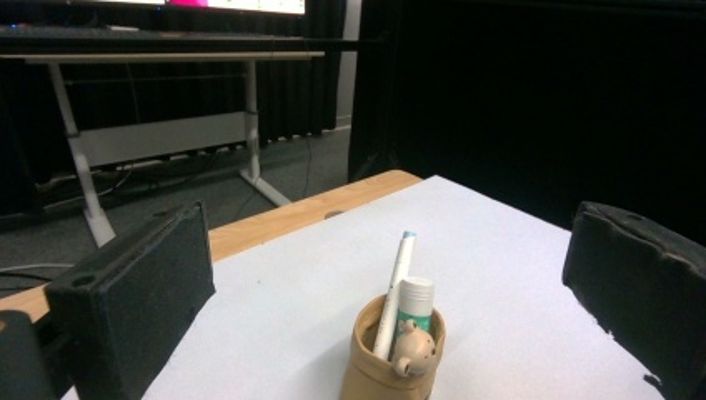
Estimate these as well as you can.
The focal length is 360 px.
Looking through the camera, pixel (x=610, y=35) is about 0.981 meters away.
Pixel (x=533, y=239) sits 0.549 meters from the camera.
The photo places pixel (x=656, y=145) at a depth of 0.927 meters.
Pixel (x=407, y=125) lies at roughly 1.607 meters from the camera.
